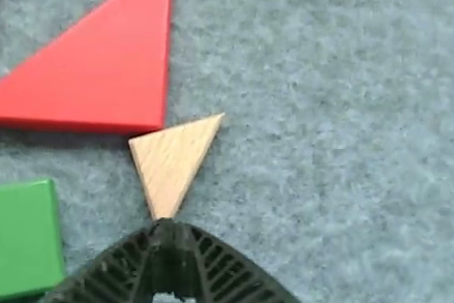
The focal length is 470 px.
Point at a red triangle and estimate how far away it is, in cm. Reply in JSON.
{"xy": [96, 80], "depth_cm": 15.9}
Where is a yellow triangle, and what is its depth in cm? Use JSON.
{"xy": [168, 155], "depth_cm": 15.4}
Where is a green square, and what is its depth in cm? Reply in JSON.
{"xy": [0, 233], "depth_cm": 14.5}
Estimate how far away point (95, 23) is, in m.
0.164
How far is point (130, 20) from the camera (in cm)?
16.6
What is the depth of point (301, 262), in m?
0.162
